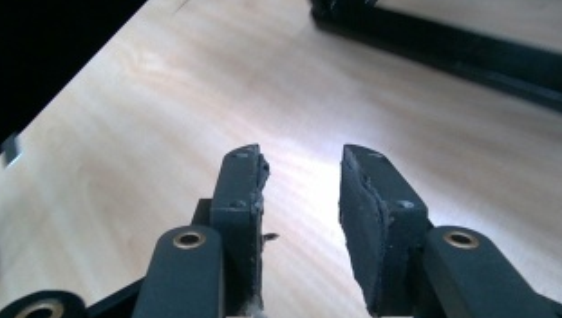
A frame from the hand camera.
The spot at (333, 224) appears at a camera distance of 22.9 cm.
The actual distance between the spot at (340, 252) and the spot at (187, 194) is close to 12.7 cm.
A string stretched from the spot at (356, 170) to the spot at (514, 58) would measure 18.1 cm.
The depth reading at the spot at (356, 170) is 9.4 cm.
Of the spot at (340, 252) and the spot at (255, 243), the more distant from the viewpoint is the spot at (340, 252).
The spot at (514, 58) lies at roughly 22.2 cm from the camera.
